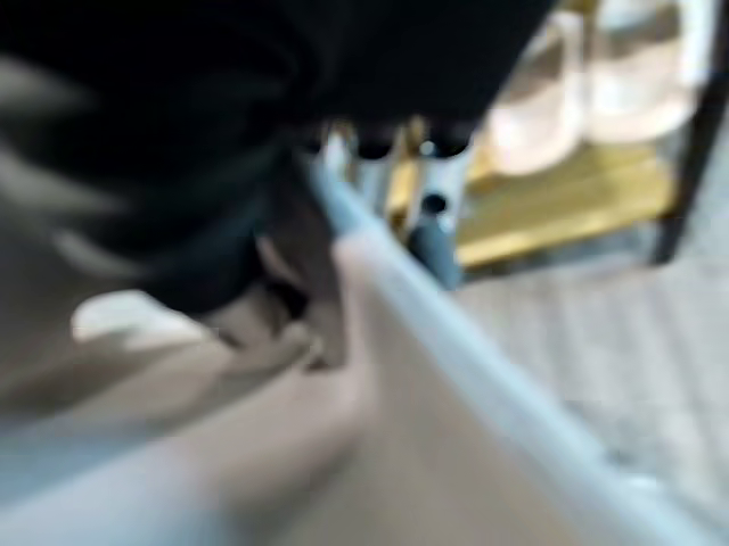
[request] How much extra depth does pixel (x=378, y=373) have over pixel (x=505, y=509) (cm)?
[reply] around 2.4 centimetres
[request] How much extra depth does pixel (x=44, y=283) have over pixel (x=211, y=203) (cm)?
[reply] around 2.4 centimetres
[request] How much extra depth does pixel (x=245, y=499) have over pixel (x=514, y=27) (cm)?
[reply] around 2.6 centimetres
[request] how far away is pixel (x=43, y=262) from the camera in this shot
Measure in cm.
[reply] around 8.9 centimetres
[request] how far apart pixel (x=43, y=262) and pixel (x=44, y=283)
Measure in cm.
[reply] around 0.7 centimetres
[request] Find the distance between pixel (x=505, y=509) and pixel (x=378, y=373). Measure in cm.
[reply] around 3.6 centimetres
